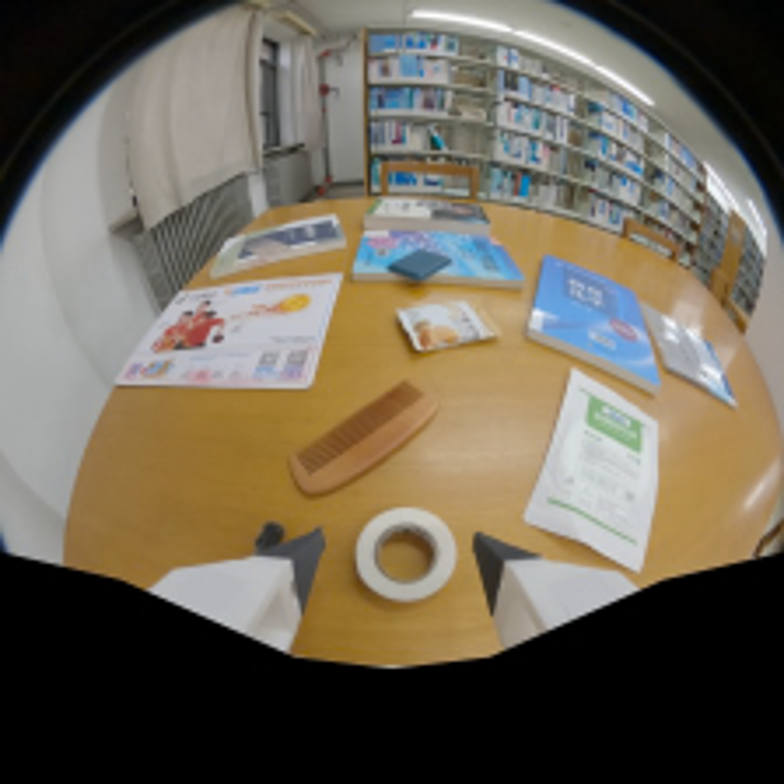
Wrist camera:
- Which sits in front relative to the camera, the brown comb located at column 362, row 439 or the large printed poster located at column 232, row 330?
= brown comb
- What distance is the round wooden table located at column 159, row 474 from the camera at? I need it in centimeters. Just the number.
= 22.1
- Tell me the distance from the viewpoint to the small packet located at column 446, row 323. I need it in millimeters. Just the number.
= 335
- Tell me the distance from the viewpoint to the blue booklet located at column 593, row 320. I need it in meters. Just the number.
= 0.353
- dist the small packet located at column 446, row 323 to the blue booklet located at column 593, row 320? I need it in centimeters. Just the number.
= 22.3
